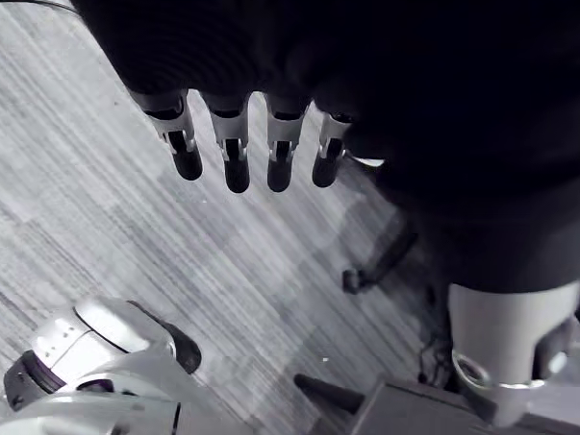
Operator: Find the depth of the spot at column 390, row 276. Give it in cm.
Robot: 89.5
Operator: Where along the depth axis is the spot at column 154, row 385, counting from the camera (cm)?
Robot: 15.4
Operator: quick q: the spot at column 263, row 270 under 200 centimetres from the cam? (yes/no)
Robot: Yes.
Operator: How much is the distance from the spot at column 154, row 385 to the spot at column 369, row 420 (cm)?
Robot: 38.2
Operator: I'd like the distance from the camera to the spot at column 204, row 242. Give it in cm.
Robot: 63.5
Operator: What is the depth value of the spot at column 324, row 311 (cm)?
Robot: 75.1
